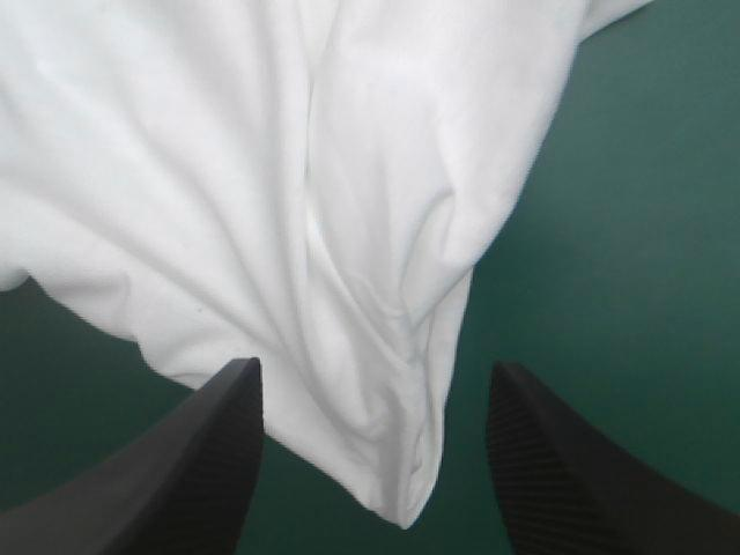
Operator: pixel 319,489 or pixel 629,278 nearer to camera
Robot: pixel 629,278
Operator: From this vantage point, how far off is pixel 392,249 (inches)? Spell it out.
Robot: seven inches
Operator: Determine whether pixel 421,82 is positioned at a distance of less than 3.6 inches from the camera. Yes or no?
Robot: no
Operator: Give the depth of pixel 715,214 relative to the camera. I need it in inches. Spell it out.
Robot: eight inches
